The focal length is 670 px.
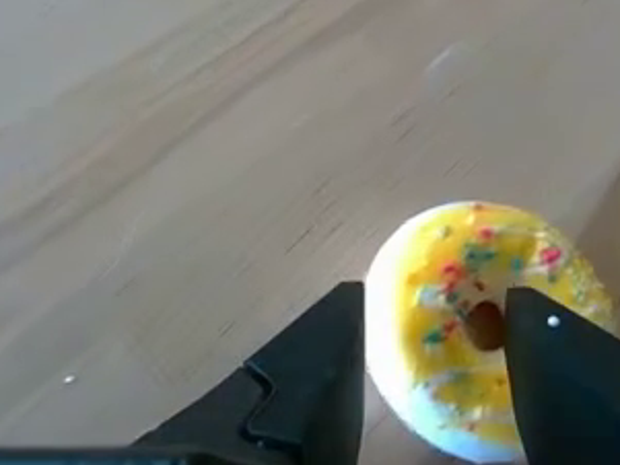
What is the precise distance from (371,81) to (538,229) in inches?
2.07

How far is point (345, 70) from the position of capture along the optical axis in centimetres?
15.0

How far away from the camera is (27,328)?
0.123 m

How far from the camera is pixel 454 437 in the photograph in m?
0.113

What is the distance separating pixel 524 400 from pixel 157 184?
0.080 meters

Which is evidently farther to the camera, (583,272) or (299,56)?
(299,56)

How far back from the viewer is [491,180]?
14.8cm

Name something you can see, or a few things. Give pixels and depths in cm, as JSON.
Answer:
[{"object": "yellow sprinkled donut", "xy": [443, 367], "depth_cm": 11.2}]

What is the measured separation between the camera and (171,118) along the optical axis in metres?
0.139

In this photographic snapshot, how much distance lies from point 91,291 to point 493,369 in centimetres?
7.3

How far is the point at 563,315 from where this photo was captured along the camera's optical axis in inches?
3.54

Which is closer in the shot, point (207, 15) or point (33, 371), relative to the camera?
point (33, 371)

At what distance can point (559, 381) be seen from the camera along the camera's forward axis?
3.18 inches

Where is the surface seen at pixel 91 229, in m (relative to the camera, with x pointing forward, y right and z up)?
(0.130, -0.040, 0.001)

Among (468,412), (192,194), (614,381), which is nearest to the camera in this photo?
(614,381)

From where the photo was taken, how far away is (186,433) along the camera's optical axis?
2.48 inches

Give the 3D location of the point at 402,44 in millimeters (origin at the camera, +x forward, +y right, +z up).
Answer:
(155, 22, 45)

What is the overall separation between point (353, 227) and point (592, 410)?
7.3 centimetres
